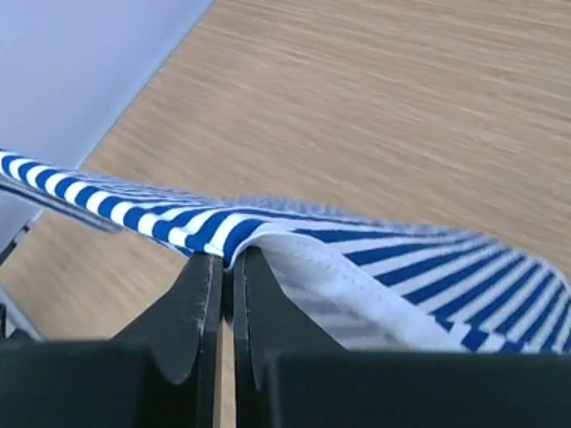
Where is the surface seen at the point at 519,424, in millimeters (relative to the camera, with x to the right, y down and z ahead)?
(13, 12, 34)

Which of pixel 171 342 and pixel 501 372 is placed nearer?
pixel 501 372

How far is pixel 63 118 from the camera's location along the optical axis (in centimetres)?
88.4

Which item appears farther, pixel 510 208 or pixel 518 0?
pixel 518 0

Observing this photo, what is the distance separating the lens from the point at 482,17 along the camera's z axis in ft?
2.172

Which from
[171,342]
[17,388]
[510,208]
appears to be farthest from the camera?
[510,208]

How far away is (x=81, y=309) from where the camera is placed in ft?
2.347

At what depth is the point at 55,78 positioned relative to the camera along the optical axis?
2.776ft

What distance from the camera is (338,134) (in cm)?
67.4

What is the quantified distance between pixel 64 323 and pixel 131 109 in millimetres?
333

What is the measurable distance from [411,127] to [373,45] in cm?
14.0

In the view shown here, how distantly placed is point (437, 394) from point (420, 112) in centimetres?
63.2

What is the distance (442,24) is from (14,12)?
56.9cm

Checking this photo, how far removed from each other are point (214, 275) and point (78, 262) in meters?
0.697

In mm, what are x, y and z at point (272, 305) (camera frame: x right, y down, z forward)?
(-2, 15, 96)

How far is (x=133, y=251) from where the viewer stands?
72.3 cm

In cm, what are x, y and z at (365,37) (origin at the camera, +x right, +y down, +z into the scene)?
(9.9, -22.1, 72.6)

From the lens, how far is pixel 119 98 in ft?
3.089

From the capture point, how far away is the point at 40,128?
0.865 meters

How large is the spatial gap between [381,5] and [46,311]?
584 millimetres

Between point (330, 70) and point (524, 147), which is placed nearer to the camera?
point (524, 147)

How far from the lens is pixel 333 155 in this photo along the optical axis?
66.2 centimetres

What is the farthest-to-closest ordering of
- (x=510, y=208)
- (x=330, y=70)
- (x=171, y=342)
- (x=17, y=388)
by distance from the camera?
(x=330, y=70) > (x=510, y=208) > (x=171, y=342) > (x=17, y=388)
